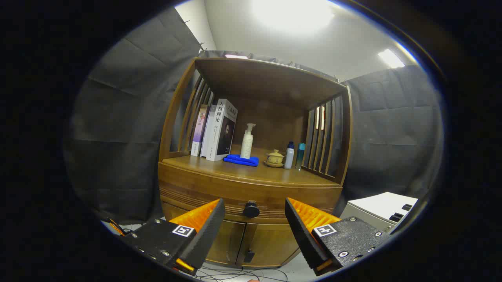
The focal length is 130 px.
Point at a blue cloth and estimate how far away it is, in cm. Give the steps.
Position in the image: (234, 159)
Edge pixels: (224, 158), (258, 162)
Size in the image = sqrt((258 - 224)^2 + (162 - 158)^2) = 34 px
Real size: about 13.2 cm
Depth = focal length * real size / size in the image = 130 * 13.2 / 34 = 50.5 cm
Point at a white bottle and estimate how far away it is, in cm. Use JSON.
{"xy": [248, 137], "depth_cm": 53.1}
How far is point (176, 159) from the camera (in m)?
0.32
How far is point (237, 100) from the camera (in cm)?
63.4
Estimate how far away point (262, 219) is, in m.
0.27
